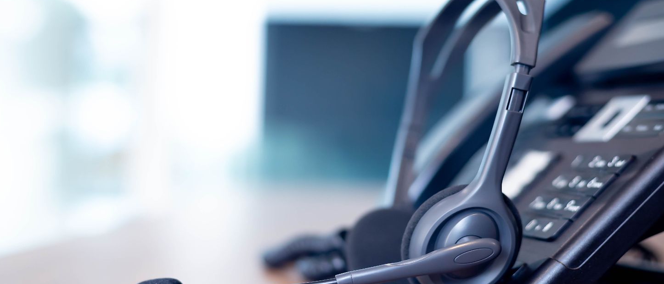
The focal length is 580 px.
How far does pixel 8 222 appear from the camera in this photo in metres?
1.48

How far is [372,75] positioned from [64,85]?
4.75 metres

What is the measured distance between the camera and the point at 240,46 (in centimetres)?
494

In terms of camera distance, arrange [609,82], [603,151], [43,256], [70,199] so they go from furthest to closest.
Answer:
1. [70,199]
2. [43,256]
3. [609,82]
4. [603,151]

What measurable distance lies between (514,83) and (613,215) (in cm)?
10

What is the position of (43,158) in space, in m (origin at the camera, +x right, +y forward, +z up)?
(-0.81, 1.66, -0.05)

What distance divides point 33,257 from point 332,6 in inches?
226

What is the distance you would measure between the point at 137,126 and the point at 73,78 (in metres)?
0.23

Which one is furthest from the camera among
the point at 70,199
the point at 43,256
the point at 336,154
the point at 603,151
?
the point at 336,154

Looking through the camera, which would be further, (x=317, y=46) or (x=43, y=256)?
(x=317, y=46)

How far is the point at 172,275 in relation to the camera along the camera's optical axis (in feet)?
1.81

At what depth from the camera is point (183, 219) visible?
1182 mm

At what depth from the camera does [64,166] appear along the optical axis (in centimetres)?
177

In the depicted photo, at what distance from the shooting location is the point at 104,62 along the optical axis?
1.92 meters

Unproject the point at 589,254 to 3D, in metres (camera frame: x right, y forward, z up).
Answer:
(0.15, 0.34, -0.07)

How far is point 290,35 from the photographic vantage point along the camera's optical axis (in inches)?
261

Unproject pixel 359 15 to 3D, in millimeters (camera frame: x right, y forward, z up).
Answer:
(303, 6389, 1396)

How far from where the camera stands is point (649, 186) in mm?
346

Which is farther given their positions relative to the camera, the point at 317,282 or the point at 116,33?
the point at 116,33

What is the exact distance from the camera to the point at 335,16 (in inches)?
253

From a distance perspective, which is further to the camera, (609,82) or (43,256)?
(43,256)

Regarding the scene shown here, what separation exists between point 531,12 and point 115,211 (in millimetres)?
1696

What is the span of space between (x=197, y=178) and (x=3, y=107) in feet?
9.48
